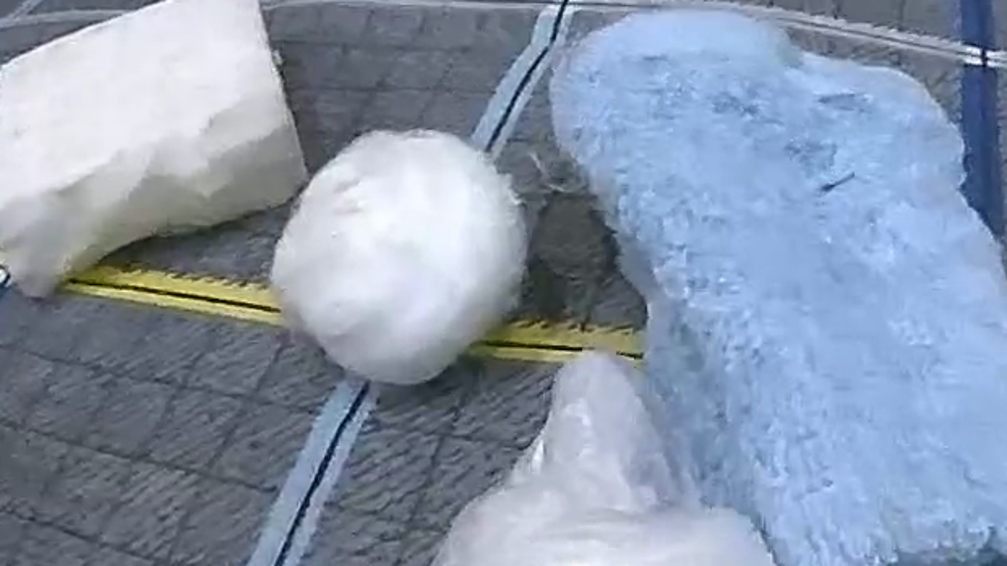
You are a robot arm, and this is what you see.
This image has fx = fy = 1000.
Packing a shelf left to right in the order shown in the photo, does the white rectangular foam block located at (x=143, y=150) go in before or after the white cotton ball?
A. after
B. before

B

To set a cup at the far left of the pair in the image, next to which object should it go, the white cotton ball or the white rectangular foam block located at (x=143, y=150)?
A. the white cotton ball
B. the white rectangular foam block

B

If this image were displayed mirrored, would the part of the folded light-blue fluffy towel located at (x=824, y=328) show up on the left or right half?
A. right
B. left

B

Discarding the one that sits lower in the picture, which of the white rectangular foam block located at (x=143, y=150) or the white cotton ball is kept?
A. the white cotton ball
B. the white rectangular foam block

B

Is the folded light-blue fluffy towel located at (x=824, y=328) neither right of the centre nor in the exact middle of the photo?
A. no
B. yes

A

